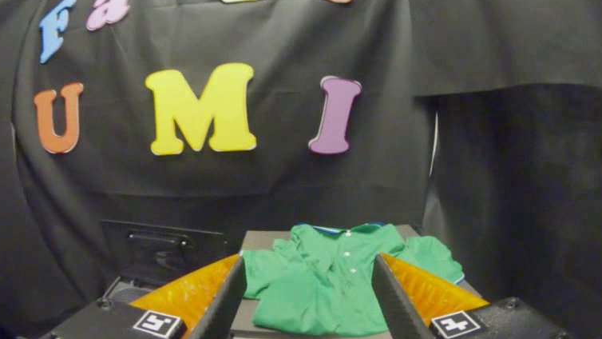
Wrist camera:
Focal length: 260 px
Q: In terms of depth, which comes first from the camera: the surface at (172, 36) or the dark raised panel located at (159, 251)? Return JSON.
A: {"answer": "dark raised panel located at (159, 251)"}
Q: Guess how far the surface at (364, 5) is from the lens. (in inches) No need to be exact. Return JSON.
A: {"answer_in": 31}
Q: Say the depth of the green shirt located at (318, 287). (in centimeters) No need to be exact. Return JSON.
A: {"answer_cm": 34}
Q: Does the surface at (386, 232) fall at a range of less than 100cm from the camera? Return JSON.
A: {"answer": true}
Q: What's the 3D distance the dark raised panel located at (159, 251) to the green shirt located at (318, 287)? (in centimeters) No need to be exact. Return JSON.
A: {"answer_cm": 45}
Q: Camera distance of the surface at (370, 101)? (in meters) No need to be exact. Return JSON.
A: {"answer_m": 0.89}
